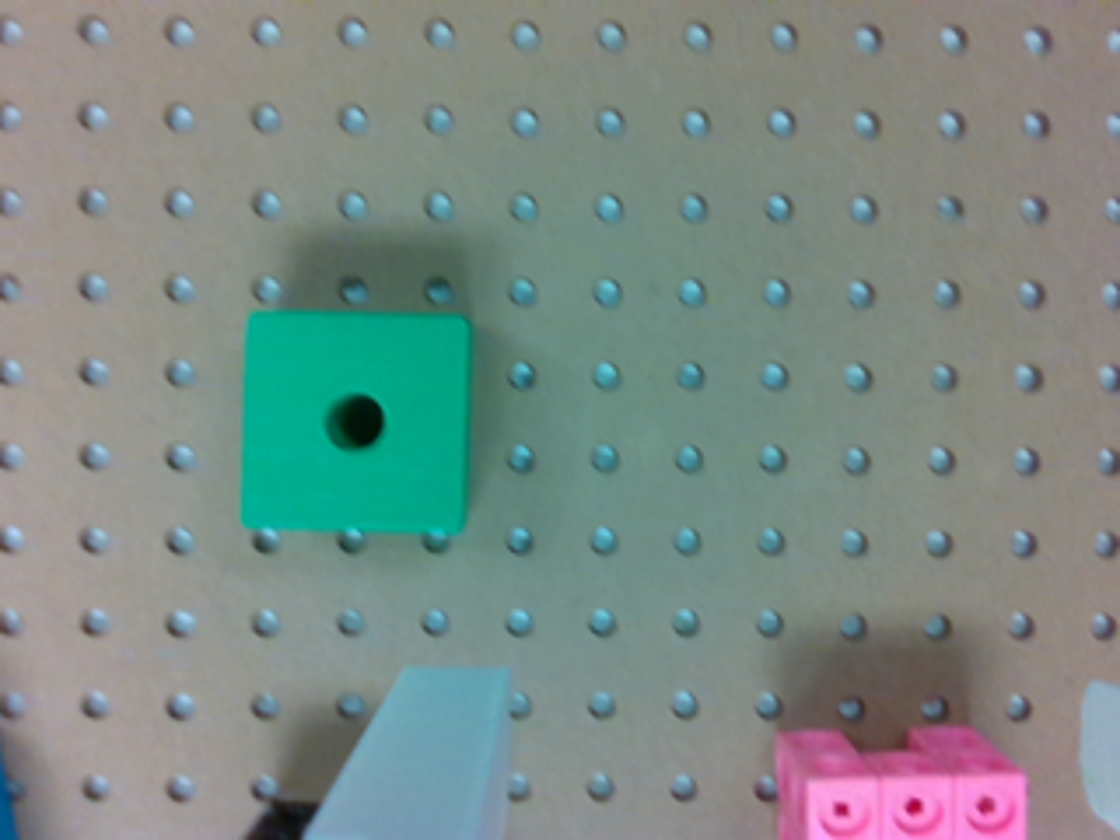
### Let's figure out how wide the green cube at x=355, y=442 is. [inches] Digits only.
2.3

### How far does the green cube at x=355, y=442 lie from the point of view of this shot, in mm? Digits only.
304

